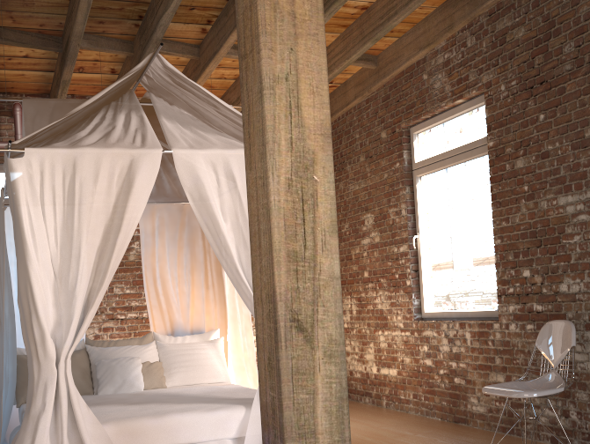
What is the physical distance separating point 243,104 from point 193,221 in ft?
12.3

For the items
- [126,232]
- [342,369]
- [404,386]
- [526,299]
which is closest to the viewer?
[342,369]

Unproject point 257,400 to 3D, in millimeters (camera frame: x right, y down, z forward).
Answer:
(-234, 1123, 4818)

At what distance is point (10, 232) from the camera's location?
21.0 feet

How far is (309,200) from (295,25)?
704mm

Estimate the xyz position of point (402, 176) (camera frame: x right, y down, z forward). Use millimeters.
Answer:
(1003, -419, 7350)

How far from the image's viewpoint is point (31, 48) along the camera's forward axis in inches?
266

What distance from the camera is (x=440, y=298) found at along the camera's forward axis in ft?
22.7

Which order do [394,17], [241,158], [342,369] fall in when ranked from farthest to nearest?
[394,17], [241,158], [342,369]

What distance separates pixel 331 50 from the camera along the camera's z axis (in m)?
7.23

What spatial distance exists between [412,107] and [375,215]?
122 cm

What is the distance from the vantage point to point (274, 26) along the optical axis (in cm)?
316

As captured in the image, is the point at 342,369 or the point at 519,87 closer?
the point at 342,369

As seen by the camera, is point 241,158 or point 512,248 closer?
point 241,158

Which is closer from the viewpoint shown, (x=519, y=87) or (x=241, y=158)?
(x=241, y=158)

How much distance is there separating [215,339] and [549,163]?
10.3ft

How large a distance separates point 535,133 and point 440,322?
1.94 metres

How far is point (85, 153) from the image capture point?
448cm

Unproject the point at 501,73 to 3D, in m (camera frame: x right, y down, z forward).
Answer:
(1.55, -1.10, 5.96)

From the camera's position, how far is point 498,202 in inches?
236

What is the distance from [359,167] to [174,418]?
4.19 m

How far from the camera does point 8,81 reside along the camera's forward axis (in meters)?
7.46

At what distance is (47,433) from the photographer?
4.19m
